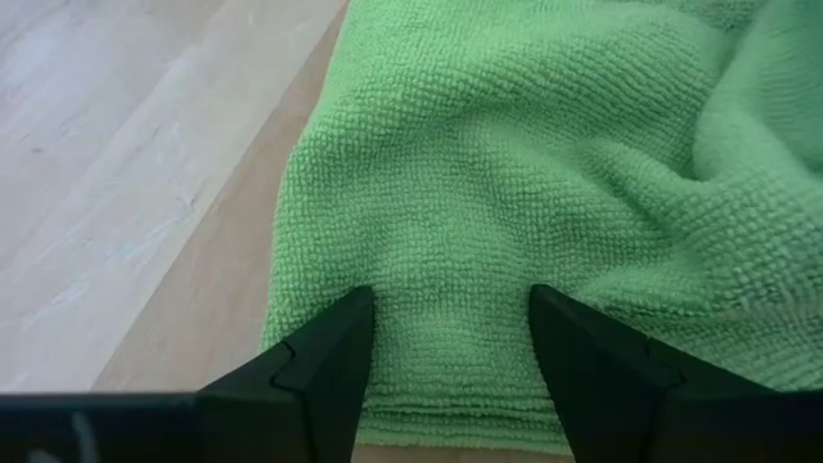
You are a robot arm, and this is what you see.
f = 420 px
> Where do I need to move, side to side and up and down, to be pointing at the towel located at <540, 180>?
A. left: 2.2 cm, then down: 3.2 cm
B. right: 2.2 cm, then down: 3.2 cm
C. left: 2.2 cm, then up: 3.2 cm
D. right: 2.2 cm, then up: 3.2 cm
D.
> how far forward must the claw go to be level with the towel located at <540, 180>
0.9 cm.
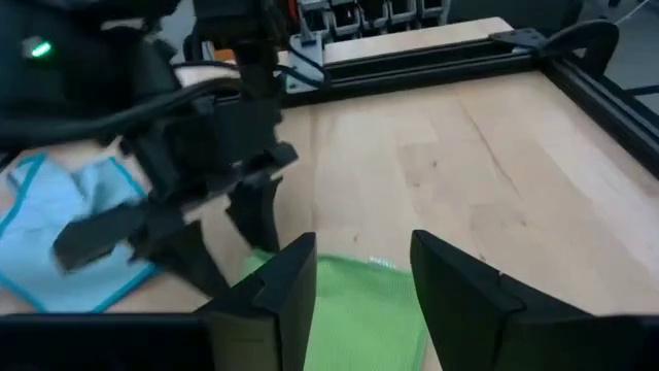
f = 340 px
> how far forward must the claw go to be level with the towel located at <360, 310>
A. 5.2 cm
B. 9.9 cm
C. 18.9 cm
B.
